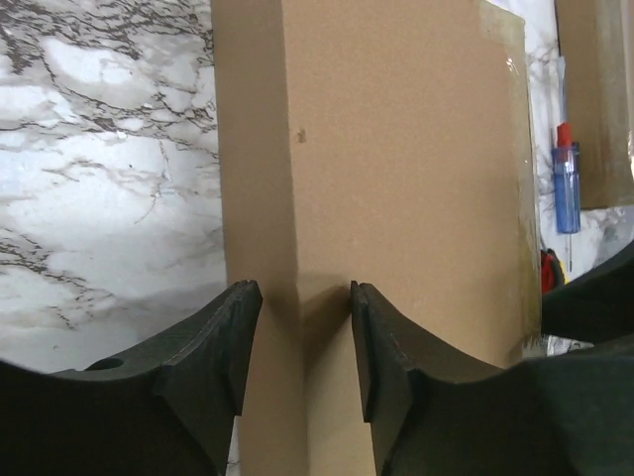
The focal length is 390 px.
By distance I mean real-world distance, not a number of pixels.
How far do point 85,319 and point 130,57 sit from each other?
109 mm

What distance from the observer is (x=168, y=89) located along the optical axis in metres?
0.171

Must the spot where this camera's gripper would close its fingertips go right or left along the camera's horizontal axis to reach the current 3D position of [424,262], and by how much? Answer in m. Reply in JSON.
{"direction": "right", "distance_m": 0.055}

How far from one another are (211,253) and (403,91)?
0.115m

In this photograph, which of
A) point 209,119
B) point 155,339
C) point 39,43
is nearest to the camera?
point 155,339

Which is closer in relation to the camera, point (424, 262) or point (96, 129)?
point (96, 129)

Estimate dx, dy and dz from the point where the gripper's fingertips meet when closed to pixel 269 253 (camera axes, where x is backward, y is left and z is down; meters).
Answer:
(-0.002, 0.013, -0.015)

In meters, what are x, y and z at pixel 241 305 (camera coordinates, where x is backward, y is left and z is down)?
(-0.122, 0.025, 0.020)

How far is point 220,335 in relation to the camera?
0.098 metres

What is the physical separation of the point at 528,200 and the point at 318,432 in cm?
19.3

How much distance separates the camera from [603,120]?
0.430 m

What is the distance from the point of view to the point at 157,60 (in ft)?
0.552

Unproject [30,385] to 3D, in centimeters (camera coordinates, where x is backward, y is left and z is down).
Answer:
(-3.9, 2.9, 1.4)

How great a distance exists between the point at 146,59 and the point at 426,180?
0.445 feet

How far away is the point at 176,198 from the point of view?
0.562ft

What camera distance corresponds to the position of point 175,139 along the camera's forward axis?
6.77 inches

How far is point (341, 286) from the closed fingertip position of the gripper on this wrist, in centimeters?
1.5

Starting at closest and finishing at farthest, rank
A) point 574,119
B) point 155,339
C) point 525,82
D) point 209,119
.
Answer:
point 155,339, point 209,119, point 525,82, point 574,119

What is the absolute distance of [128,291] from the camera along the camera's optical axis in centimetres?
15.7

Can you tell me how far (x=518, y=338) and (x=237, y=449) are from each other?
0.169 metres

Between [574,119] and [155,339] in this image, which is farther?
[574,119]

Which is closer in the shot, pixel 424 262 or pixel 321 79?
pixel 321 79

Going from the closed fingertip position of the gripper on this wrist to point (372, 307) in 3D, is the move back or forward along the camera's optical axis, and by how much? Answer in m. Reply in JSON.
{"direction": "back", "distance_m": 0.038}

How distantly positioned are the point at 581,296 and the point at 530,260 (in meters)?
0.042

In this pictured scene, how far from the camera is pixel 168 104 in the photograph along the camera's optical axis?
17.1 cm

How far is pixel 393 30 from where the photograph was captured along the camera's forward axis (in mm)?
173

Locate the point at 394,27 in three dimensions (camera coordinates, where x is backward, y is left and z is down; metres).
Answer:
(-0.173, -0.033, -0.097)
